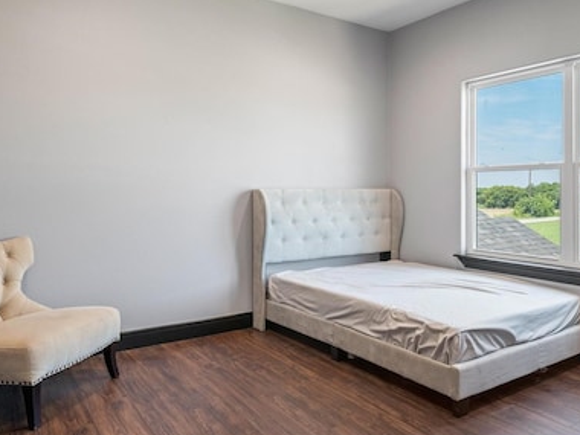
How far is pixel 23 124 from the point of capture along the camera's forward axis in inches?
130

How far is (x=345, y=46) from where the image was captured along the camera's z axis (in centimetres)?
466

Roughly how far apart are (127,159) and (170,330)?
4.33 feet

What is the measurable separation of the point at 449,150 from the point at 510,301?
5.64ft

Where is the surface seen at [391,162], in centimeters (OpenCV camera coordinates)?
(106, -57, 494)

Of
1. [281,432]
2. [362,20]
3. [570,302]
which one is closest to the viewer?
[281,432]

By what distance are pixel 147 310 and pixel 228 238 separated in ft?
2.70

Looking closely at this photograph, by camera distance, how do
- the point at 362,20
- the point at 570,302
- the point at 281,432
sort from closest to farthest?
the point at 281,432 < the point at 570,302 < the point at 362,20

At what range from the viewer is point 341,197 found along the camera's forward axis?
14.8ft

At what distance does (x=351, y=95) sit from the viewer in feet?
15.5

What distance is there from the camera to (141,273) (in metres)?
3.71

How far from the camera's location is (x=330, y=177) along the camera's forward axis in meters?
4.61

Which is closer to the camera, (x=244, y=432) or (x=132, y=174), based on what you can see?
(x=244, y=432)

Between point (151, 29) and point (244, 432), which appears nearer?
point (244, 432)

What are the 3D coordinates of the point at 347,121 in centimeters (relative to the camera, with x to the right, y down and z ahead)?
(57, -95, 470)

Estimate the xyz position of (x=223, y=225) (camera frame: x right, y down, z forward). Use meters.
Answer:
(-0.53, 0.06, 4.07)

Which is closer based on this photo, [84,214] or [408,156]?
[84,214]

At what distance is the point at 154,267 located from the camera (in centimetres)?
377

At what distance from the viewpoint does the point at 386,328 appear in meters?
2.90

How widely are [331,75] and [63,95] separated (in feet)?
7.61

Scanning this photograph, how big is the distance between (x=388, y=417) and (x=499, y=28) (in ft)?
10.2

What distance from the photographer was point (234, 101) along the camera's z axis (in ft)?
13.3

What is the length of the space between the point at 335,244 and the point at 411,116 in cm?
148
